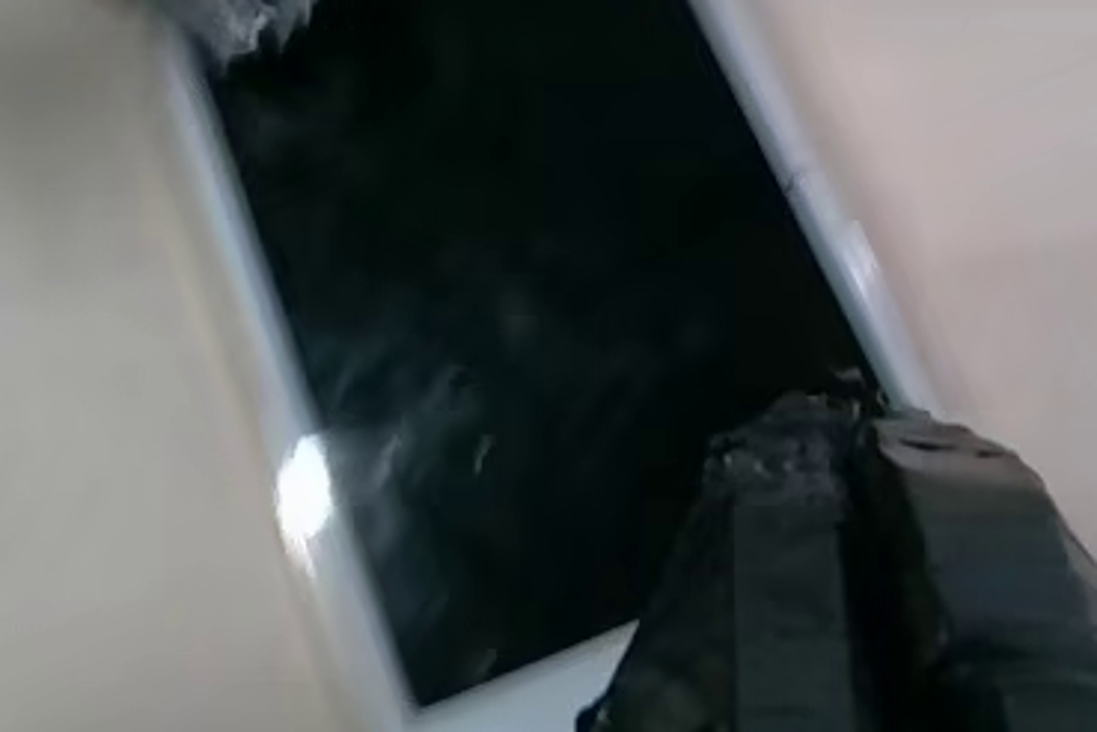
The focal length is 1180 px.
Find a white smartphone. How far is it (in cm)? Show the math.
Pixel: (533, 236)
Edges: (249, 357), (808, 155)
Size in pixels = √((808 - 249)² + (357 - 155)²) = 594 px
Physical size ≈ 6.1 cm
Depth = focal length · physical size / size in pixels = 1180 · 6.1 / 594 = 12.1 cm
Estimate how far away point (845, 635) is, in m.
0.064
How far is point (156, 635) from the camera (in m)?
0.111
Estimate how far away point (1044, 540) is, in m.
0.070
